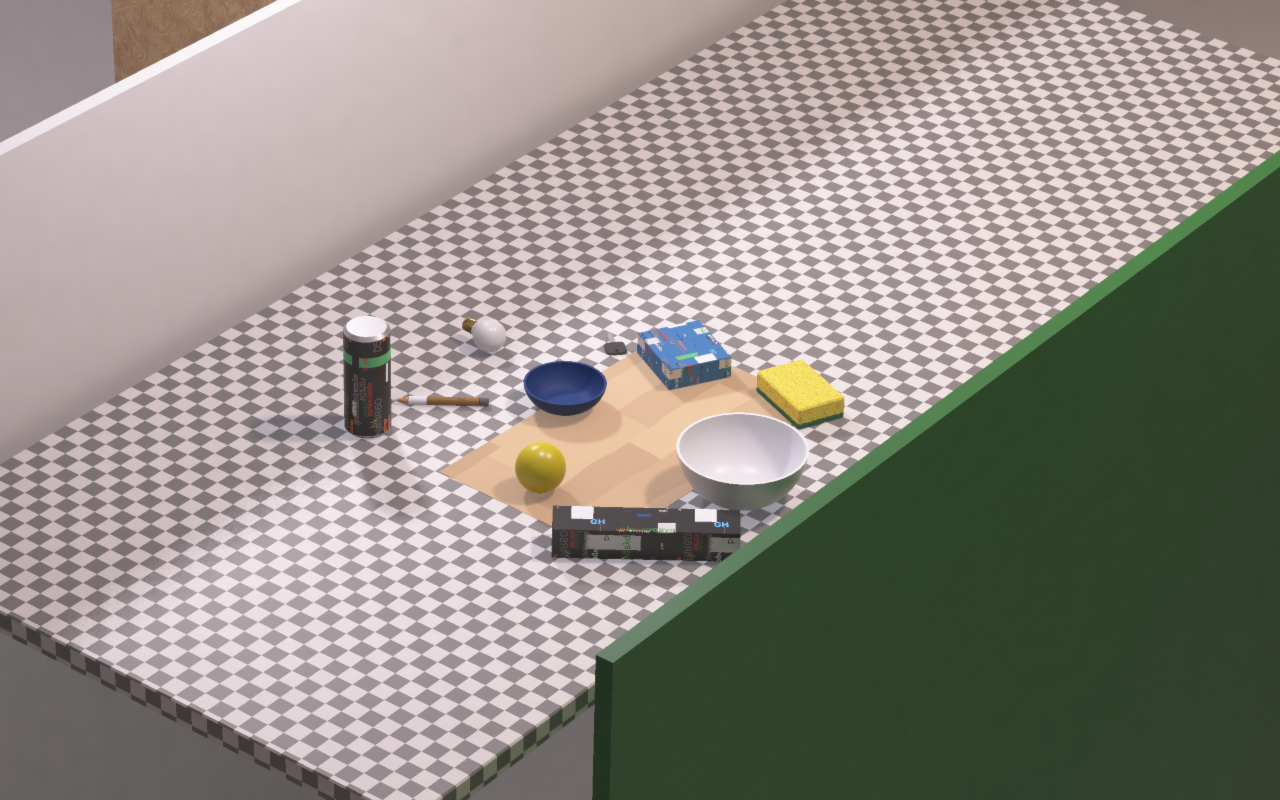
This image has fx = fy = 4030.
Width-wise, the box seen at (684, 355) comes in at 0.09 meters.
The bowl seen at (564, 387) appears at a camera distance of 4.64 meters.
